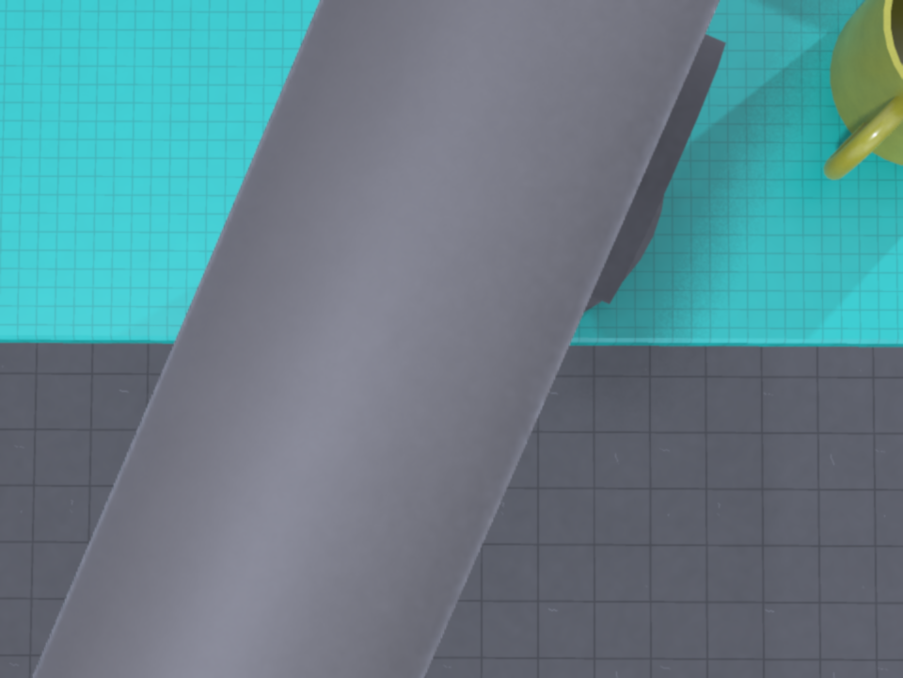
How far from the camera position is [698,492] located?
5.752ft

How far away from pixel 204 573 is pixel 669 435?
4.665ft

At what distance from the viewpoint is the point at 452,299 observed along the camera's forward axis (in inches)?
14.18

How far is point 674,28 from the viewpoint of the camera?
373 mm

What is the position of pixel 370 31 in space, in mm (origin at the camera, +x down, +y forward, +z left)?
(-64, 363, 17)

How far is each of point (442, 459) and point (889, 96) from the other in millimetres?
459

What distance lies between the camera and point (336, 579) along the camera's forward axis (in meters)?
0.363

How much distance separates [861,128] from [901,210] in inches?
2.01

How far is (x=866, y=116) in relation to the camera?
80.5 cm

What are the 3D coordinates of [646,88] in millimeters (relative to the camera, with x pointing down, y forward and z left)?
(-54, 373, -42)

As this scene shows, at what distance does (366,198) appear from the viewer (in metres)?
0.358

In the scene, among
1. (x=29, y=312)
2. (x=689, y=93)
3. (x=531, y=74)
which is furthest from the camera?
(x=29, y=312)

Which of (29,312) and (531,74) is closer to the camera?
(531,74)

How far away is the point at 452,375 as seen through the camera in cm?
36.4

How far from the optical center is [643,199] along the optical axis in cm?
61.3

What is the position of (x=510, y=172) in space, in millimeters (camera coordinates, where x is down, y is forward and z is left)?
(-34, 359, -12)

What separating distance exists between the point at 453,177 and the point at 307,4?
51.0cm

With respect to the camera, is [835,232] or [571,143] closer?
[571,143]

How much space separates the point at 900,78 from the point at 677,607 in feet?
3.537

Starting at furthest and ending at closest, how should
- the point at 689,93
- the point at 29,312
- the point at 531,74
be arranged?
1. the point at 29,312
2. the point at 689,93
3. the point at 531,74

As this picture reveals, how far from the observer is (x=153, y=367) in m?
1.763

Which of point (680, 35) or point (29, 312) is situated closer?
point (680, 35)

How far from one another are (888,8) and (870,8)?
31mm
